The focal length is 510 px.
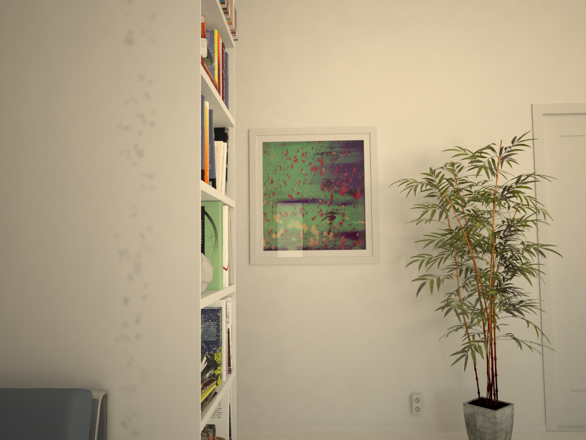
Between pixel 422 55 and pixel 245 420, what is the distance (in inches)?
102

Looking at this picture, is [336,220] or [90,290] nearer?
[90,290]

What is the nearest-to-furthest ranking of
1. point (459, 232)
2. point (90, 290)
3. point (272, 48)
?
point (90, 290), point (459, 232), point (272, 48)

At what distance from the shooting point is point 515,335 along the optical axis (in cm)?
315

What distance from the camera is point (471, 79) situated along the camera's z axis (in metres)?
3.27

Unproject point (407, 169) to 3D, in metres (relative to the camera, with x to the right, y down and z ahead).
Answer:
(0.73, -0.30, 3.24)

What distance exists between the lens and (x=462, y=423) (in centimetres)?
313

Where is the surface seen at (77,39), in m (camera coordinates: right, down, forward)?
(-0.66, -0.54, 1.56)

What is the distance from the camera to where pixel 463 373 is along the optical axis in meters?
3.14

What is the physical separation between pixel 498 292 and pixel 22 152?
2.29 m

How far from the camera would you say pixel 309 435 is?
121 inches

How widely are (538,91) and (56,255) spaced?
9.84ft

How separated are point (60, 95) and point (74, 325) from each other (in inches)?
27.2

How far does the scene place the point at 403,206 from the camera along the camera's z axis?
3.23m

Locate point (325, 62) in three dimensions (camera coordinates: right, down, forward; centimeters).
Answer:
(21, -100, 331)

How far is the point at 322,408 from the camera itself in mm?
3163

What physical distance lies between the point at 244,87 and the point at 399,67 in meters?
1.01

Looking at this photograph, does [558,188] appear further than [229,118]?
Yes

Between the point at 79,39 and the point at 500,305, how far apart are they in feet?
7.35

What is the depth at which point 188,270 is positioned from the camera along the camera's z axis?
150 centimetres

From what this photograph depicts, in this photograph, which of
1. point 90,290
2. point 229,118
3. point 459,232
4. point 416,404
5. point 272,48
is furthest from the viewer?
point 272,48

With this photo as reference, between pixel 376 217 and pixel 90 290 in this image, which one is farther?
pixel 376 217

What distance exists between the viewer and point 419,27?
3300mm
